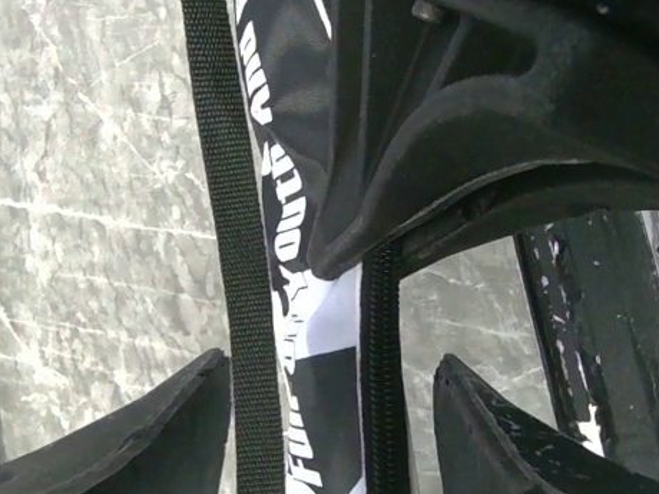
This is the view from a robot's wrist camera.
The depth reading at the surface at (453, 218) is 12.7 centimetres.
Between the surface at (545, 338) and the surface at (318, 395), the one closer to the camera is the surface at (318, 395).
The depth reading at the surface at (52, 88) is 45.5 centimetres.
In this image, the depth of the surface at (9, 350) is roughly 43.1 centimetres.
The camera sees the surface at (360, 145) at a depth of 13.9 centimetres.
